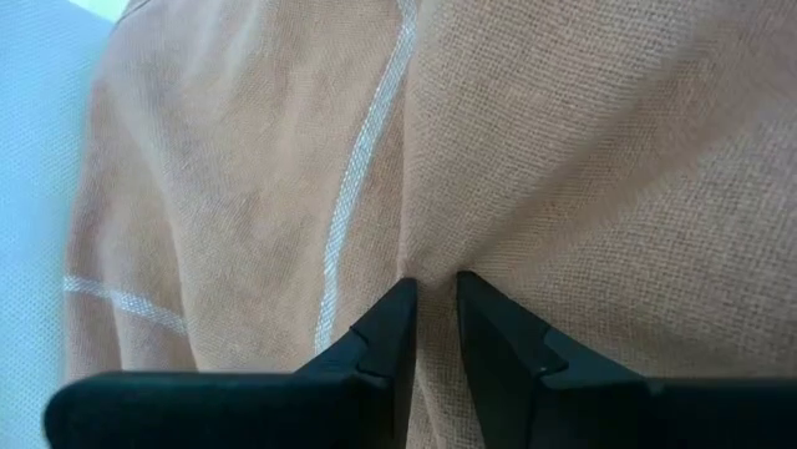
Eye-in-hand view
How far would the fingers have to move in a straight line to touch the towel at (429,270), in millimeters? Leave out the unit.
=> 10
